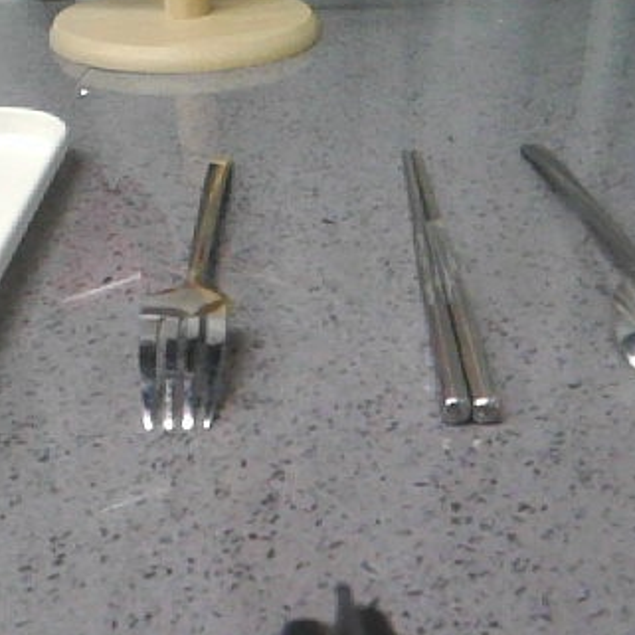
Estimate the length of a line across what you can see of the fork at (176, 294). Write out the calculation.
Actual size ≈ 2.2 cm
Endpoints: (146, 294), (225, 296)
Apparent size = √((225 − 146)² + (296 − 294)²) = 79 px
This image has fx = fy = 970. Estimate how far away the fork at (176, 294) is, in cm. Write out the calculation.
Distance from the camera = focal length × actual size / apparent size = 970 × 2.2 / 79 = 27.0 cm
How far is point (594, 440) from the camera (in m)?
0.235
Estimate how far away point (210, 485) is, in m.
0.222
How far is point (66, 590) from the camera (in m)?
0.195
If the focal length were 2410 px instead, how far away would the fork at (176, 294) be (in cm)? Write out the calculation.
Distance from the camera = focal length × actual size / apparent size = 2410 × 2.2 / 79 = 67.1 cm
